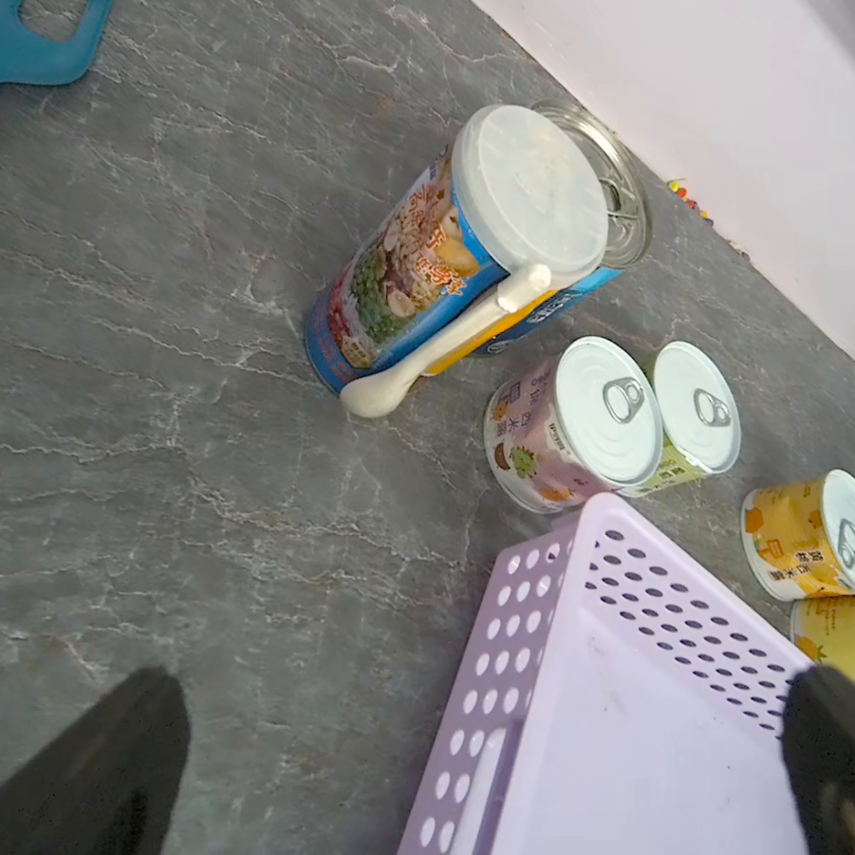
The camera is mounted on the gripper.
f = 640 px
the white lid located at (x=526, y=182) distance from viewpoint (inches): 9
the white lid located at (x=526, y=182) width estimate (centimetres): 6
